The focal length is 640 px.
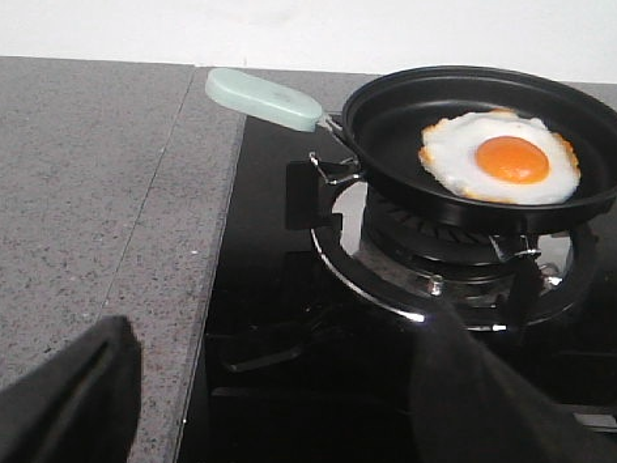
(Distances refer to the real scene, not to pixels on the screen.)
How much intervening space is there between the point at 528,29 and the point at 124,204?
0.42 m

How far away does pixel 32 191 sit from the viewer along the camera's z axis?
45.2cm

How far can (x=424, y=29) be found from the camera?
619mm

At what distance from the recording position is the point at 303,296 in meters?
0.38

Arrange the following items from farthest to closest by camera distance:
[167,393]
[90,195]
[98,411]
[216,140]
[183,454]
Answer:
[216,140]
[90,195]
[167,393]
[183,454]
[98,411]

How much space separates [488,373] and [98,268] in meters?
0.33

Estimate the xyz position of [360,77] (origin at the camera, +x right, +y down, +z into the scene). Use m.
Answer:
(0.051, -0.153, 0.637)

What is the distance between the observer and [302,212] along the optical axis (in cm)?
39.4

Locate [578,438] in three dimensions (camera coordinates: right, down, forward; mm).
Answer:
(33, 25, 80)

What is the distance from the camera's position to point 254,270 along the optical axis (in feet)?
1.28

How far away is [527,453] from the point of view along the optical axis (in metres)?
0.08

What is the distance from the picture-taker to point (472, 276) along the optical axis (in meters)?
0.37

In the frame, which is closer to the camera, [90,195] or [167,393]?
[167,393]

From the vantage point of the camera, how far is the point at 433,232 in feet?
1.22

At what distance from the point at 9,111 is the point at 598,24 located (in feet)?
1.77

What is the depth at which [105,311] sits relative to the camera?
0.36 metres

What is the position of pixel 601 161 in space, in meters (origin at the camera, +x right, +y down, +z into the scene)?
(0.166, -0.040, 0.369)

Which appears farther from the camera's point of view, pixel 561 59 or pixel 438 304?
pixel 561 59

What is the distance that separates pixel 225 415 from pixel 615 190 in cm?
21.8

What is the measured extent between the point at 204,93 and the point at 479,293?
0.34m

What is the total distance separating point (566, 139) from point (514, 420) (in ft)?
1.15

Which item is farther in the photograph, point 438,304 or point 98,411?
point 438,304

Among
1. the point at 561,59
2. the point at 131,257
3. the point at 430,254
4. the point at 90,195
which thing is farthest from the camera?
the point at 561,59
